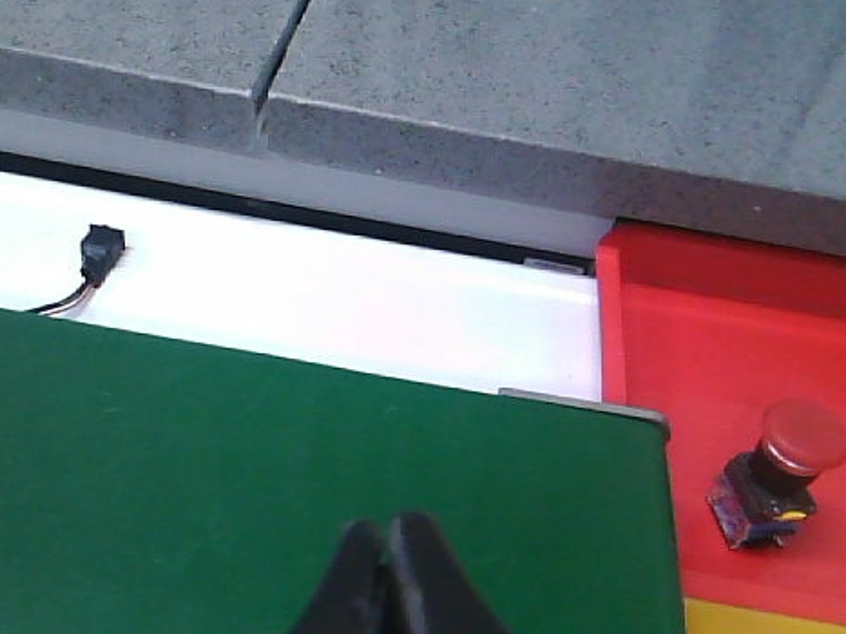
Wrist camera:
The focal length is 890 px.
Query: How deep is the red button seen at 807,437 relative to the fingertips, in the gripper's pointing direction in millimeters?
Result: ~260 mm.
Query: On which side, left or right, of the fingers is the red button seen at 807,437?
Result: Right.
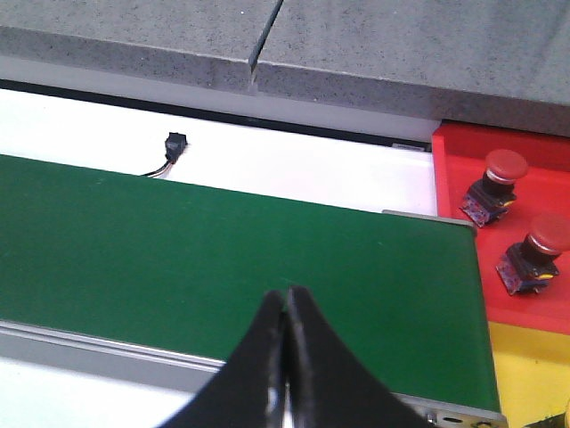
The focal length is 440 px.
Query: How deep is the red button seen at 505,164 relative to the fingertips, in the gripper's pointing direction in millimeters?
Result: ~297 mm.
Query: On which side, left or right, of the fingers is the red button seen at 505,164?
Result: Right.
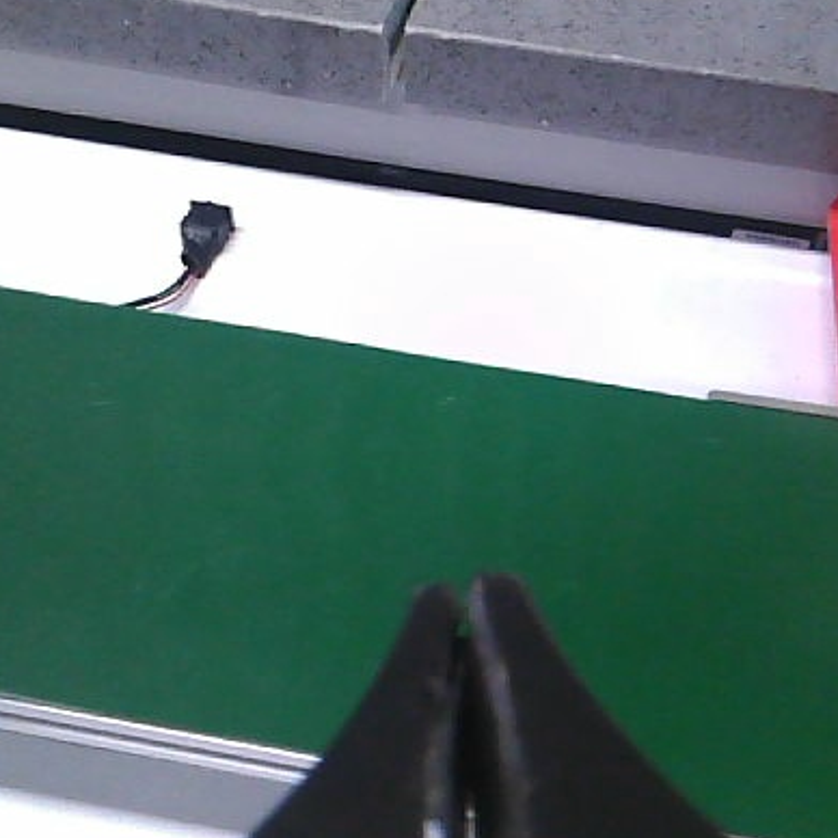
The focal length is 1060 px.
Query: How deep is the green conveyor belt seen at 145,517 relative to the fingertips, in the gripper's pointing direction in millimeters?
Result: ~194 mm.
Query: On which side, left or right, of the fingers is the green conveyor belt seen at 145,517?
Result: Left.
